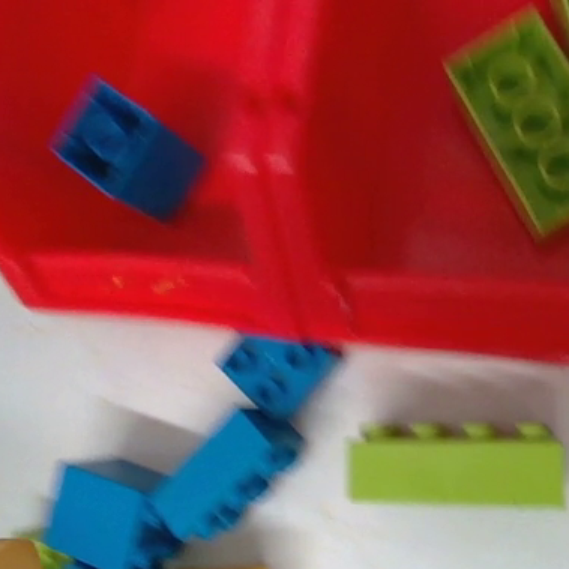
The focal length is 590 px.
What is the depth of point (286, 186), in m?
0.151
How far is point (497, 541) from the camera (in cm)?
19.9
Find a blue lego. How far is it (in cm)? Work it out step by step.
Pixel: (116, 146)
Endpoints: (103, 191), (153, 117)
Size in pixels = √((153 − 103)² + (191 − 117)²) = 89 px
Real size ≈ 3.2 cm
Distance from the camera = focal length × real size / size in pixels = 590 × 3.2 / 89 = 21.2 cm
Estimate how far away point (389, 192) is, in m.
0.214
